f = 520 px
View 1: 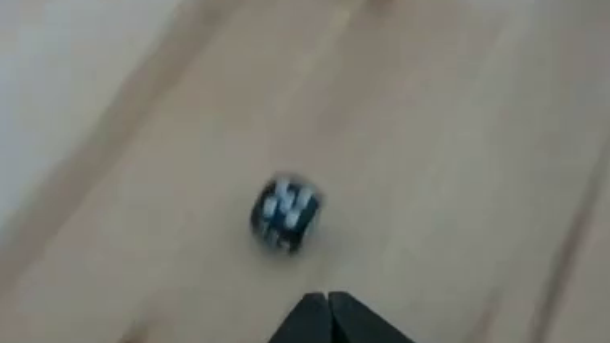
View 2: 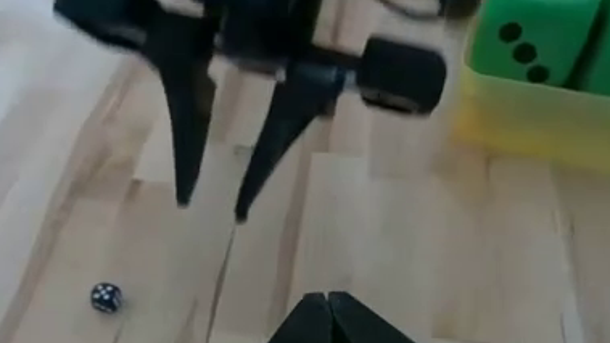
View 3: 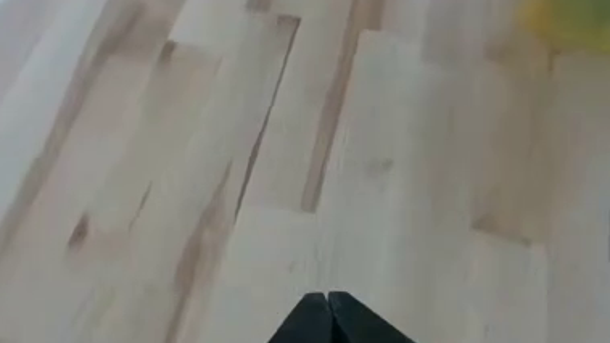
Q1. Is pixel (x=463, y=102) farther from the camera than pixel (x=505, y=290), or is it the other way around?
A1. pixel (x=463, y=102)

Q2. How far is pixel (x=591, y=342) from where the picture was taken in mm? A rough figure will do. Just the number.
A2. 266

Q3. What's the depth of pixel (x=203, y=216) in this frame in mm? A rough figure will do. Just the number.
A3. 297

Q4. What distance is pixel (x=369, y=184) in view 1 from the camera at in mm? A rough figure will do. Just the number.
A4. 141

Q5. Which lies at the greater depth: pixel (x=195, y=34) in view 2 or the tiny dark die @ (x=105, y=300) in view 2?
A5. tiny dark die @ (x=105, y=300) in view 2

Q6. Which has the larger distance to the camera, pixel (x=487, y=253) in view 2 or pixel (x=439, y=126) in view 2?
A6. pixel (x=439, y=126) in view 2

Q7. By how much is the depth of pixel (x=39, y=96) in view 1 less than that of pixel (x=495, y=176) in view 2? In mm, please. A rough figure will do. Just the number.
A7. 243

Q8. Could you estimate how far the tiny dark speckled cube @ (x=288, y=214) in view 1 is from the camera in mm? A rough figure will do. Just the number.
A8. 124

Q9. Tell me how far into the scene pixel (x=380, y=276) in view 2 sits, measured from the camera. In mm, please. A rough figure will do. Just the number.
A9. 334

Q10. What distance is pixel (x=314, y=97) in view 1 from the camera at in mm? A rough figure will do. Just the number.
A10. 154

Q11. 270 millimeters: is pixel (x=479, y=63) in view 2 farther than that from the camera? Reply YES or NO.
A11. YES

